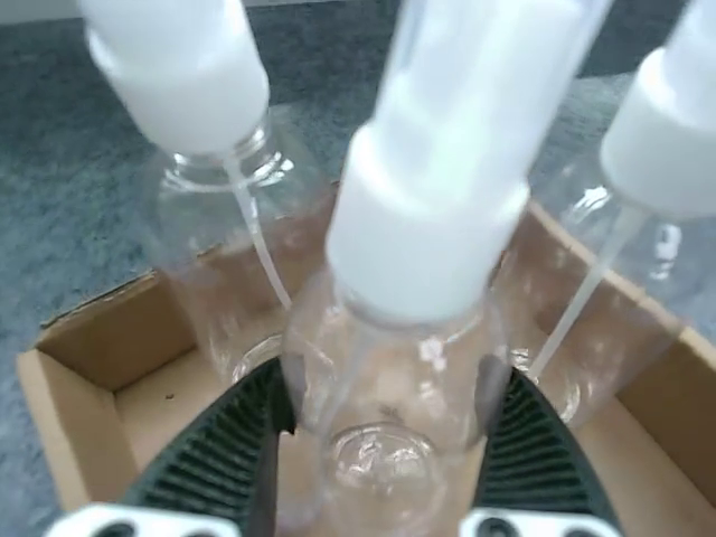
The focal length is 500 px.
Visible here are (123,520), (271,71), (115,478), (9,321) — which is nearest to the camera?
(123,520)

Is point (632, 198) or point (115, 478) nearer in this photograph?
point (632, 198)

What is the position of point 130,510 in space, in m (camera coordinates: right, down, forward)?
(-0.032, 0.032, 0.068)

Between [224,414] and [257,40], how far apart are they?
0.812ft

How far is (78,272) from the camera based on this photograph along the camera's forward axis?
198 millimetres

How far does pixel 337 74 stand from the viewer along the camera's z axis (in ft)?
0.881

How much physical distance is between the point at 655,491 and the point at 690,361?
4.5cm

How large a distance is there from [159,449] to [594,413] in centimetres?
13.9

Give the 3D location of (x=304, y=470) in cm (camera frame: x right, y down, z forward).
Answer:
(-2.0, 6.2, 15.6)

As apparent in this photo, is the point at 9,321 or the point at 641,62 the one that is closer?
the point at 9,321

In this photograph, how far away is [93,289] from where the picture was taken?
0.637ft

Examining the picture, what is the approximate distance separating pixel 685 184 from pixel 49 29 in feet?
1.113

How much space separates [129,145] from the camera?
237 millimetres

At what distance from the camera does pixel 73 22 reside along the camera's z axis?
0.960 feet

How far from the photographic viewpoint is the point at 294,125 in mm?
246

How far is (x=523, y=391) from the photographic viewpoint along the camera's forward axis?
10.8cm

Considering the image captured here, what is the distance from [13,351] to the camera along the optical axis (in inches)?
7.07

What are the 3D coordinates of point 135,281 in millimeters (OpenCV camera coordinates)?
(-69, 4, 149)

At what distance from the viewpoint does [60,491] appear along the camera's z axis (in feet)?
0.379

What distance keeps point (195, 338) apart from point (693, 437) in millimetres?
158

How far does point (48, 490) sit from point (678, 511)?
0.628 ft

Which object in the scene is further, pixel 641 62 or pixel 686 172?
pixel 641 62

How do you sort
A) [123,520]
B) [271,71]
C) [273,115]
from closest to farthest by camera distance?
[123,520], [273,115], [271,71]
